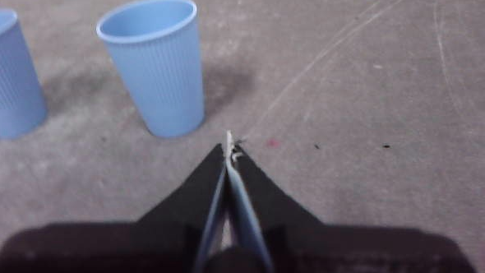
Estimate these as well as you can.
From the wrist camera, does the cup at 168,85 show up left or right of the gripper? -> Left.
Is the gripper going to be short of the cup at 168,85 even after moving 8 cm in the direction it points? (Y/N) -> Y.
